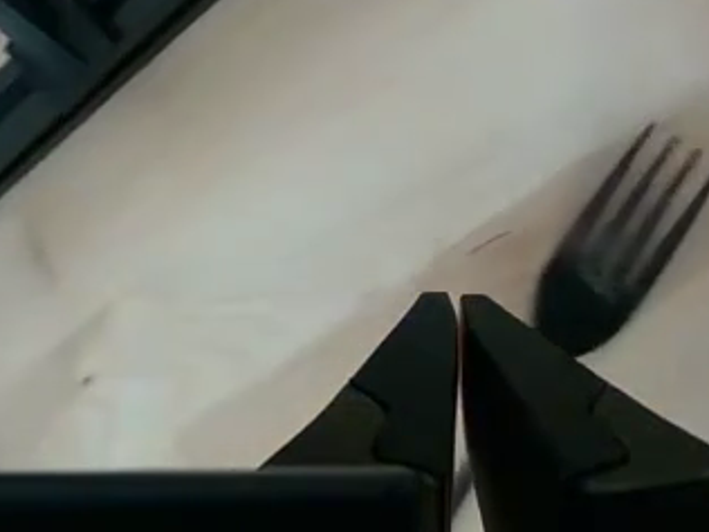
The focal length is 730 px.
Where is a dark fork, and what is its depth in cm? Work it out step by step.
Position in the image: (606, 263)
Opposite edges: (578, 213), (662, 269)
Apparent size = √((662 - 578)² + (269 - 213)²) = 101 px
Real size ≈ 2.4 cm
Distance = focal length × real size / apparent size = 730 × 2.4 / 101 = 17.3 cm
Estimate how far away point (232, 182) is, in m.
0.210
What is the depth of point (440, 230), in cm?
19.0
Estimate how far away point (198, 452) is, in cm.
22.0
